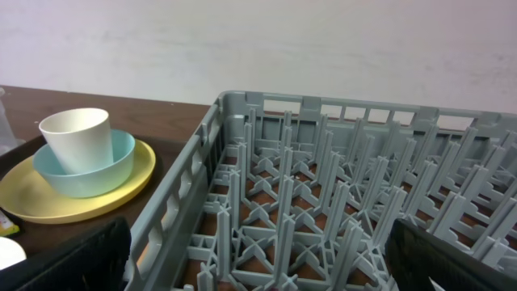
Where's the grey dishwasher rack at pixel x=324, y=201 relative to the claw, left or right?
Right.
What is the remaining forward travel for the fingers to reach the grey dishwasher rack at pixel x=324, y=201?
Roughly 19.6 cm.
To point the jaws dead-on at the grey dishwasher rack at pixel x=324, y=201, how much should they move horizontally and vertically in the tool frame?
8.4 cm right, 12.9 cm down.
